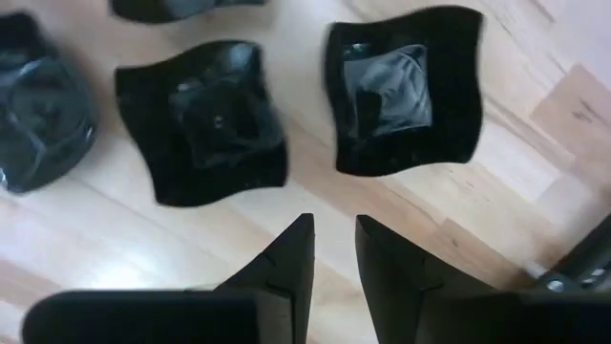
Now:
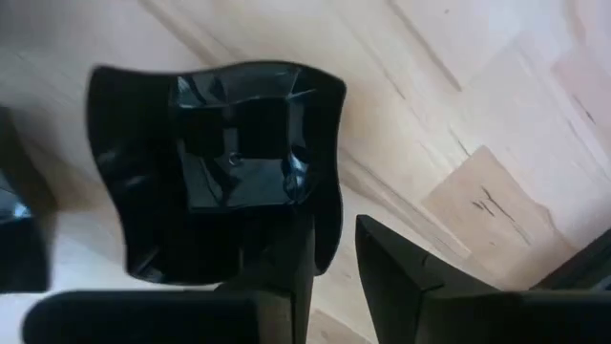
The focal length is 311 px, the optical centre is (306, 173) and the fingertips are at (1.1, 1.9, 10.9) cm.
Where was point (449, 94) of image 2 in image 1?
[544, 25]
